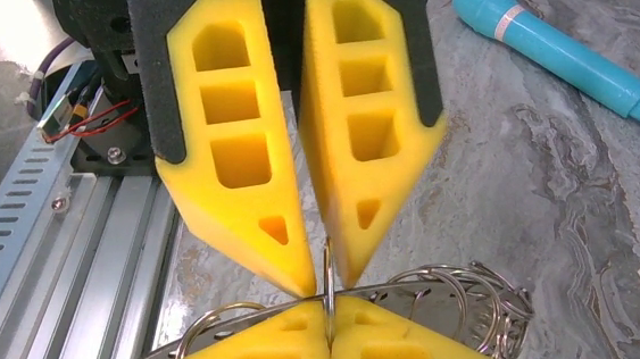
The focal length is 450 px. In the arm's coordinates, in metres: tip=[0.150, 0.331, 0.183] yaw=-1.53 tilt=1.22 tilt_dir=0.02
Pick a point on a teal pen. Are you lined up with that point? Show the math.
Teal pen: pixel (481, 6)
Where the gripper would land if lowered straight down: (330, 322)
Gap right in the image ≈ 0.162 m
Gap up in the image ≈ 0.371 m
Image right, in the arm's axes = (cos(yaw), sin(yaw)) = (cos(-1.53), sin(-1.53)) = (0.041, -0.999)
Image up, in the arm's axes = (-sin(yaw), cos(yaw)) = (0.999, 0.041)
Move = gap right × image right + gap up × image up = 0.162 × (0.041, -0.999) + 0.371 × (0.999, 0.041) = (0.377, -0.147) m
Target = tip + move = (0.150, 0.331) + (0.377, -0.147) = (0.527, 0.184) m
Distance to move = √(0.377² + (-0.147)²) = 0.405 m
Lined up (within 0.02 m)? 0.405 ≥ 0.02, so no
